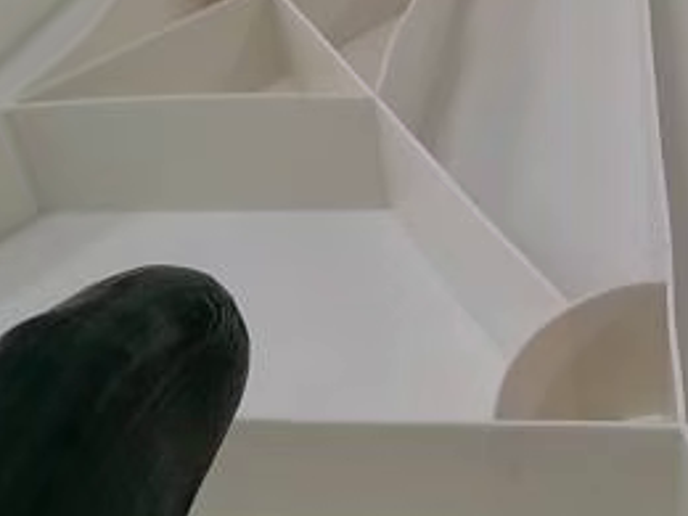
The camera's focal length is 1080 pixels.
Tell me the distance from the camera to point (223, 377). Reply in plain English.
The depth at point (223, 377) is 98 mm.

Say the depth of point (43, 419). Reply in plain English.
The estimated depth of point (43, 419) from the camera is 73 mm.

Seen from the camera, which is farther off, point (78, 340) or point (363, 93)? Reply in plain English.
Given point (78, 340) and point (363, 93), the farther one from the lens is point (363, 93).

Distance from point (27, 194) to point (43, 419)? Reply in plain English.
A string stretched from point (43, 419) to point (27, 194) would measure 186 mm.

